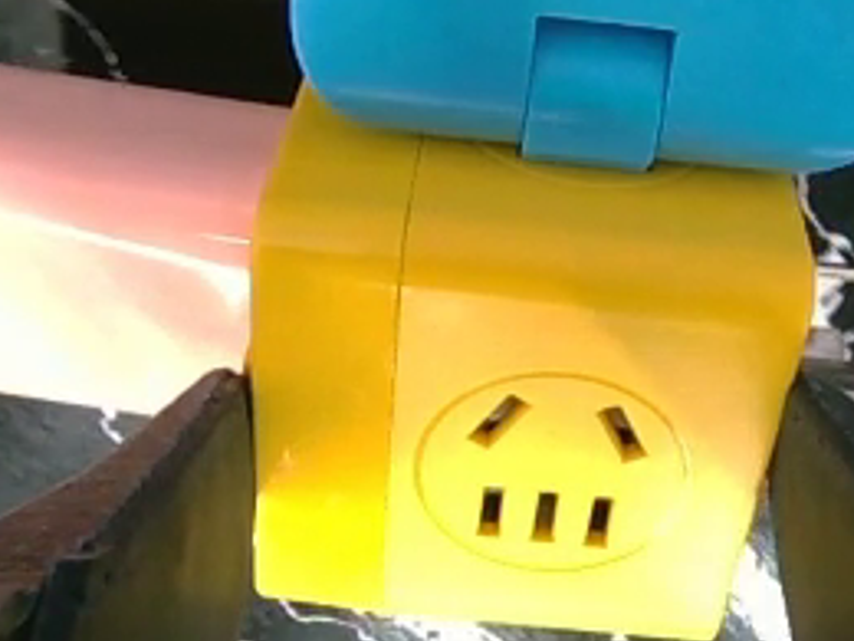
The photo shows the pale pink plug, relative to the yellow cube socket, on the left.
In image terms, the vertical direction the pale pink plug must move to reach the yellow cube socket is down.
